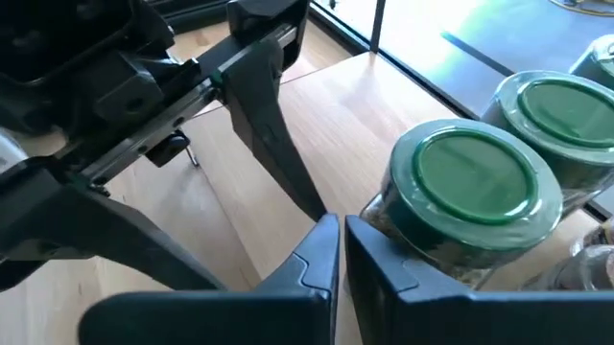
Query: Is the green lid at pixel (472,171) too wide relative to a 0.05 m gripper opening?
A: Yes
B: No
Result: B
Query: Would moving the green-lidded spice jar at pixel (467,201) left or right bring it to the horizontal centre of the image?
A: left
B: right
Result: A
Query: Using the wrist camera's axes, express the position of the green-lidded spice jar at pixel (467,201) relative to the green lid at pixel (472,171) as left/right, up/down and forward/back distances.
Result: 0.004 m to the left, then 0.007 m down, then 0.005 m back.
